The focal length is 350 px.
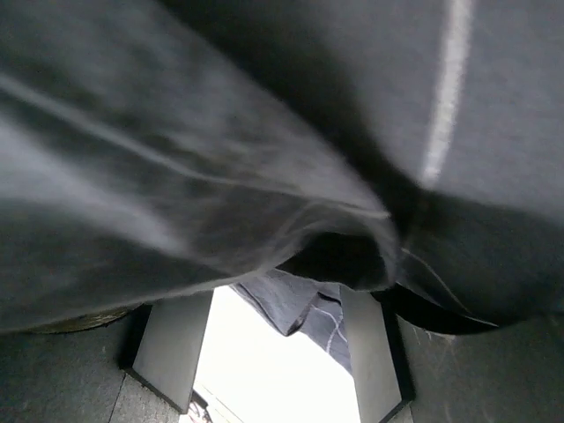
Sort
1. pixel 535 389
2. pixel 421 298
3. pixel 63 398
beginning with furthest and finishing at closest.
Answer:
pixel 421 298 > pixel 63 398 > pixel 535 389

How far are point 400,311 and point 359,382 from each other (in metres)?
0.04

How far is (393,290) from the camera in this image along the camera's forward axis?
0.310 feet

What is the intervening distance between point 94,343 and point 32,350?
0.54 inches

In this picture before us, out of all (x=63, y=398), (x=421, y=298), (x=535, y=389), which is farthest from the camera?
(x=421, y=298)

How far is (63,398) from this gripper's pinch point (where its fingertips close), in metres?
0.10

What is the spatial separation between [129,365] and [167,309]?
0.02 m

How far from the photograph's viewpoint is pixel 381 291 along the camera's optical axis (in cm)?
9.3

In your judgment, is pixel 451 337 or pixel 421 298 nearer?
pixel 451 337

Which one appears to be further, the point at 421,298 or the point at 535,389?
the point at 421,298

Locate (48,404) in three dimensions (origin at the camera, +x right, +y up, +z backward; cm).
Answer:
(-3.6, -2.9, -5.3)

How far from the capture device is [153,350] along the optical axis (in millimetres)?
83

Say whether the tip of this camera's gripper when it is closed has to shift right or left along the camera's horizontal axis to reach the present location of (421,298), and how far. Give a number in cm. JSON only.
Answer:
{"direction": "right", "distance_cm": 4.1}

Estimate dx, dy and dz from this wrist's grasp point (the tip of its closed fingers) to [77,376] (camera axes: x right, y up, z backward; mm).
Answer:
(-28, -7, 92)

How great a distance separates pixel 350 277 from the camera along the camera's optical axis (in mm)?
94

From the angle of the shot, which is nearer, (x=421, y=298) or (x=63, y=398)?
(x=63, y=398)

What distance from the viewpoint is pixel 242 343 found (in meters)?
0.31

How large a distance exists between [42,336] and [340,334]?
0.17 meters

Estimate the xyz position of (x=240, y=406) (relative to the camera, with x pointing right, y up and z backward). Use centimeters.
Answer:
(-5.4, -23.4, -42.1)

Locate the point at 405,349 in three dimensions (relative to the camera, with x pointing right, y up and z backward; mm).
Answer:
(22, -25, -63)

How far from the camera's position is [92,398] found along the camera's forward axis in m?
0.06

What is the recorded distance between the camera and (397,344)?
7.2cm

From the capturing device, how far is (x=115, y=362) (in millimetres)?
67

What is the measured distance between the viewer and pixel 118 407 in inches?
2.81

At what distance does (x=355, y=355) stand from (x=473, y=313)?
0.155 ft

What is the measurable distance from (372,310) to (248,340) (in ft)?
0.76
